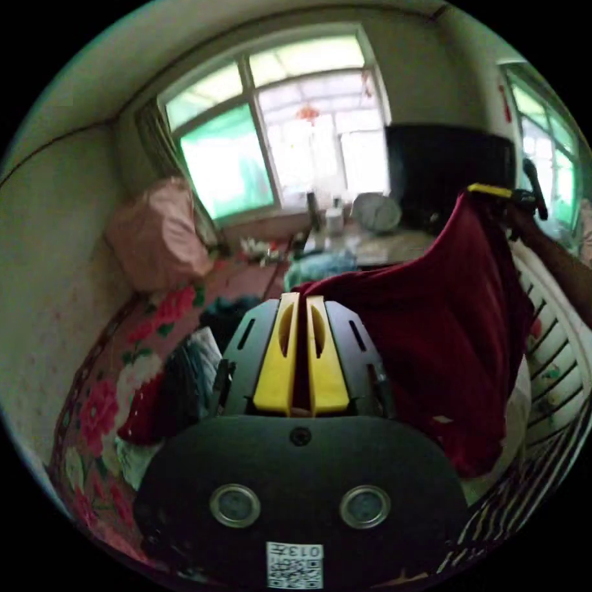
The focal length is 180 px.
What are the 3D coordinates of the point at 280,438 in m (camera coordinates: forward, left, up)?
(0.046, 0.005, -0.043)

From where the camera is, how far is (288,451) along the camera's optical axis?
42 mm

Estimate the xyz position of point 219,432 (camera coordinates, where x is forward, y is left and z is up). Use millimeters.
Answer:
(46, 25, -44)

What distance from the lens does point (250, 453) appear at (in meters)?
0.04

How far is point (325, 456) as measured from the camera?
0.133 ft

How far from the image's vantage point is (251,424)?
49 millimetres

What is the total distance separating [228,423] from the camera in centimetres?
4.9

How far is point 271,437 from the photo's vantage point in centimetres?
4.6

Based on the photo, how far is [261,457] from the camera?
0.133 feet

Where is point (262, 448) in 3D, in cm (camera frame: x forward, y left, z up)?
(4.3, 1.1, -4.6)

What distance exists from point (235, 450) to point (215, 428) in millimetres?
10

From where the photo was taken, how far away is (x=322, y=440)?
0.146 ft

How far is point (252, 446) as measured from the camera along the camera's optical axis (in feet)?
0.14
